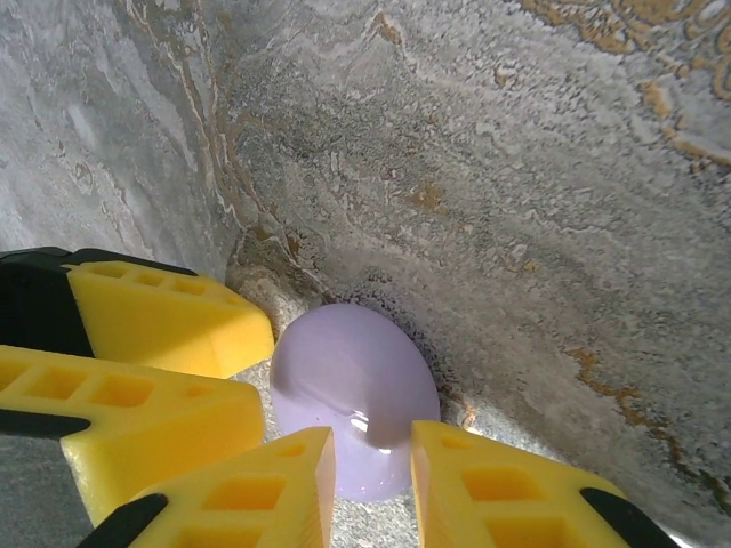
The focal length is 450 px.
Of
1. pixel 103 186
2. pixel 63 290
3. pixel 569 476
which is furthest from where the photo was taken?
pixel 103 186

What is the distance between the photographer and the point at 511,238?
0.297ft

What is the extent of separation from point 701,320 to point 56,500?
0.115m

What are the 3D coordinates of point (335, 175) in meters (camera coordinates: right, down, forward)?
(-0.008, -0.026, 0.118)

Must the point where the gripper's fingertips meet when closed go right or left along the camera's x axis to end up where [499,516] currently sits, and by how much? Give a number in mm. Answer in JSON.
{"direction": "right", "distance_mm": 16}

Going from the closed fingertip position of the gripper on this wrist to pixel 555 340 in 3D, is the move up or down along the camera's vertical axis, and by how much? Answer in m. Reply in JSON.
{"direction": "up", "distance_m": 0.022}

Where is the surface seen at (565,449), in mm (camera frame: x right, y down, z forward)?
(41, 36, 91)

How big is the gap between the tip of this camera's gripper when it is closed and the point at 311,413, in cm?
1.8

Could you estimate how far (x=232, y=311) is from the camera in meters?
0.137

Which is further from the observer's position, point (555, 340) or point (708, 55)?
point (555, 340)

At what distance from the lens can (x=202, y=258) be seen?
0.547 ft

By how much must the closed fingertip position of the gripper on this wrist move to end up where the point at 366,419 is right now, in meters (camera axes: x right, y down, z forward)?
(-0.001, -0.004, 0.002)

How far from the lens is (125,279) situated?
0.134 meters

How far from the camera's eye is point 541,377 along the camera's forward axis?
0.092m

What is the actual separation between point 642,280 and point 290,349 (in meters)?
0.077

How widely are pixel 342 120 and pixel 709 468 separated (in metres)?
0.104

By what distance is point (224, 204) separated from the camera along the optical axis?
15.1 centimetres

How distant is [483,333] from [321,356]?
37 millimetres

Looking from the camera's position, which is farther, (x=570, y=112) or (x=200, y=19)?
(x=200, y=19)

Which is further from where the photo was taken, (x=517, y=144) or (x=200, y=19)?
(x=200, y=19)

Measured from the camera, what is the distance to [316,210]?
124 mm

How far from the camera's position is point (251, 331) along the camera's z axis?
0.139 metres

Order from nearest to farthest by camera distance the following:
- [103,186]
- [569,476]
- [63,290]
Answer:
[569,476]
[63,290]
[103,186]

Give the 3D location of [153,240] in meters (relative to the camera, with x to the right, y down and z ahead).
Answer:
(-0.091, -0.015, 0.190)

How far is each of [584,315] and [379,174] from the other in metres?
0.055

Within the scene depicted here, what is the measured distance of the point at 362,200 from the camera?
113mm

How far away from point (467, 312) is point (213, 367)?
8.4 centimetres
